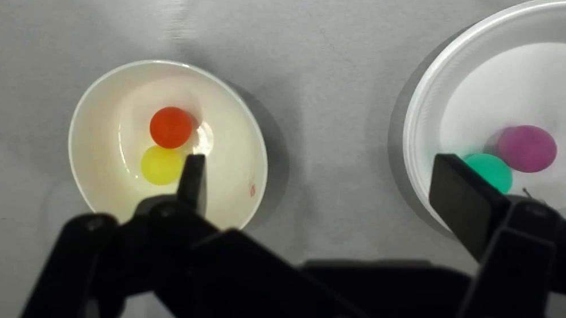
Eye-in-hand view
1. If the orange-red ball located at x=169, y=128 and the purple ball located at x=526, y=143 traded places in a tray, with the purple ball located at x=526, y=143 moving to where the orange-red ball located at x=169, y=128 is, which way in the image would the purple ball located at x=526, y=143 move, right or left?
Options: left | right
left
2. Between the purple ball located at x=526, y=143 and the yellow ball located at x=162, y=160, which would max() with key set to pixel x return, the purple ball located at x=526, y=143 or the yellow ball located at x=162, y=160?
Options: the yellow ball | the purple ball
the purple ball
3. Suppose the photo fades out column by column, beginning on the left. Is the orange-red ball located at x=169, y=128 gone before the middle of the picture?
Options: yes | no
yes
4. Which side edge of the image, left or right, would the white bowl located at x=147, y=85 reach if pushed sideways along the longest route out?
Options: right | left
right
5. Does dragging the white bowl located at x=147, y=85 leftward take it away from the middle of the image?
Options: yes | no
yes
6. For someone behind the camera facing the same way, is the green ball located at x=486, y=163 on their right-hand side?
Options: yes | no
yes
